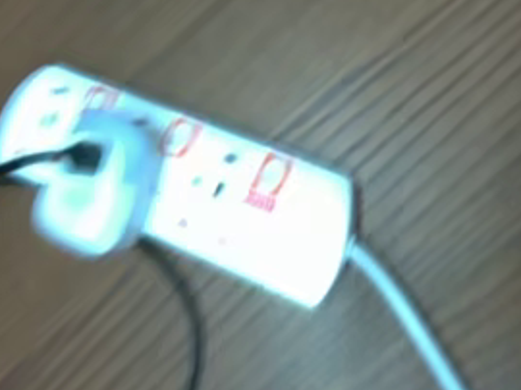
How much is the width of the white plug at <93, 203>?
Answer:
Roughly 4.7 cm
